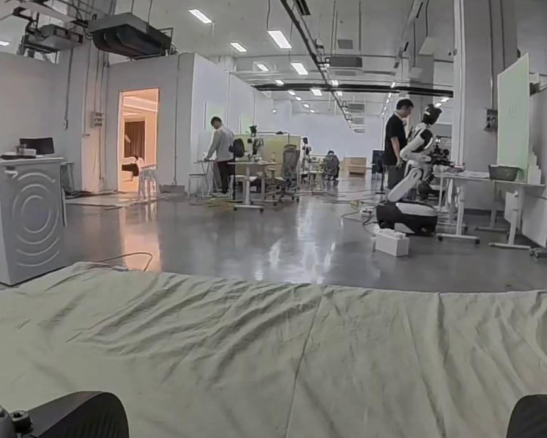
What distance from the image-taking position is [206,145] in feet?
24.43

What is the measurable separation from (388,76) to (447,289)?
6.36 metres

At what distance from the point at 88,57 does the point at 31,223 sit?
19.408 feet

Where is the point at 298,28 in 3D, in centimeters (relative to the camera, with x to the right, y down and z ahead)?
(42.8, -390.4, 669.3)

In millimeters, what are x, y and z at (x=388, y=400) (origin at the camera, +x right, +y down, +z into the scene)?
(170, 279, 485)

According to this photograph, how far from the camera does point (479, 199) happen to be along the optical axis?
15.881 ft

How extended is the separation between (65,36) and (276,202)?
559.0 cm

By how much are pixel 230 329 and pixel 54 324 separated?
40.8 centimetres

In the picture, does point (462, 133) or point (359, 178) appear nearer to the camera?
point (462, 133)

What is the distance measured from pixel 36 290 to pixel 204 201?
5.43 m

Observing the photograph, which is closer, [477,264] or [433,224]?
[477,264]

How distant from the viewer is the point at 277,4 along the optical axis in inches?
255.04

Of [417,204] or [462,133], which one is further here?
[462,133]

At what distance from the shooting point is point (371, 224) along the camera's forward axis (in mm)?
4410

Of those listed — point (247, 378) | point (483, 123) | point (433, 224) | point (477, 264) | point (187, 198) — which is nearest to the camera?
point (247, 378)

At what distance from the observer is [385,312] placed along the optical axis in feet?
2.66

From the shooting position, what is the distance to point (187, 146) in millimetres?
7095

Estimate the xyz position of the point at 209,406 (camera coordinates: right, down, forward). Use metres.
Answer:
(-0.100, 0.275, 0.482)

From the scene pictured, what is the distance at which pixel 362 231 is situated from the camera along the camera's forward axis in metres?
4.12

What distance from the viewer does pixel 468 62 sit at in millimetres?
4985

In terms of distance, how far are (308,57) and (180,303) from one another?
7885 millimetres

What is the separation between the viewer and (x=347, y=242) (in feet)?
11.99

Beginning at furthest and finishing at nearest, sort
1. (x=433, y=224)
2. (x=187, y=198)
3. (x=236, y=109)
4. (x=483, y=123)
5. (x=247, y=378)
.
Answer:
(x=236, y=109), (x=187, y=198), (x=483, y=123), (x=433, y=224), (x=247, y=378)
